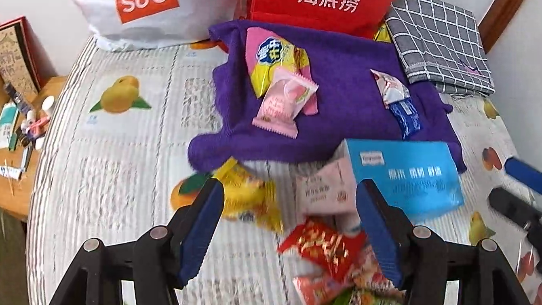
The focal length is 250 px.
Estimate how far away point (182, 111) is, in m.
0.275
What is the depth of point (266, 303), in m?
0.180
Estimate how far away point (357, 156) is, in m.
0.228
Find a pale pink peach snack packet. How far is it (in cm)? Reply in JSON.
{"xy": [290, 91], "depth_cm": 26.9}
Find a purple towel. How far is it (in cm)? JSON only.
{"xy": [351, 107], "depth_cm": 33.7}
